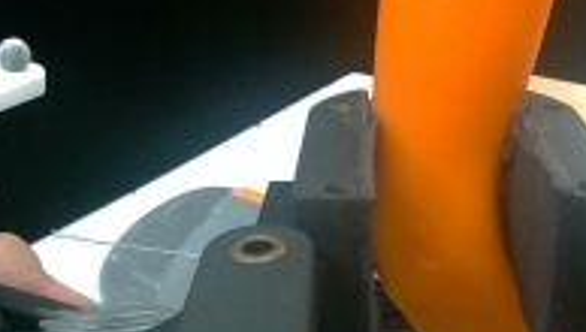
**Question:** How much extra distance from the camera does the spot at pixel (146,31) have compared with the spot at pixel (424,227) (mm)?
**Answer:** 1057

**Question:** I'd like the distance from the camera to the spot at pixel (493,19). [mm]
**Answer:** 81

**Question:** Along the viewing direction, how far away is the spot at pixel (140,318) (mm)?
**Answer:** 159

**Question:** I want to know how far the spot at pixel (222,312) is from the spot at pixel (140,318). [mm]
**Answer:** 101

**Question:** Find the distance between the spot at pixel (300,306) and the camera. [mm]
**Answer:** 64

**Question:** i need the depth for the spot at pixel (222,312)
[mm]
**Answer:** 64

